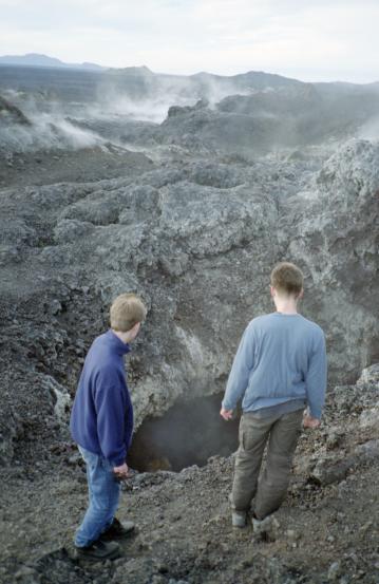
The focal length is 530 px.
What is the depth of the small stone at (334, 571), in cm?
370.7
